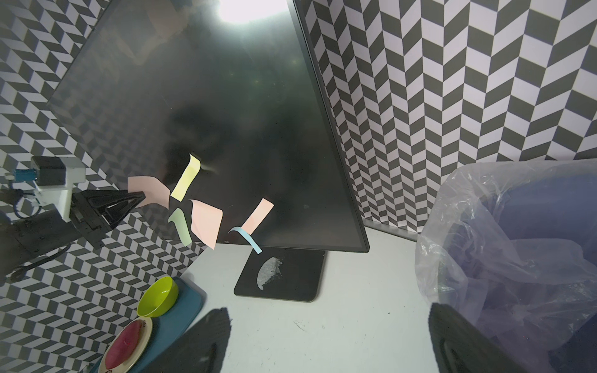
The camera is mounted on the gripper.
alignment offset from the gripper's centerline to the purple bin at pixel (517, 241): right by 20.3 cm, then down by 4.4 cm
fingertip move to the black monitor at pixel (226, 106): left by 10.2 cm, then up by 6.5 cm, then forward by 19.4 cm
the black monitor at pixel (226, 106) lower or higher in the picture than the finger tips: higher
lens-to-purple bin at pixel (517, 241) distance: 20.8 cm
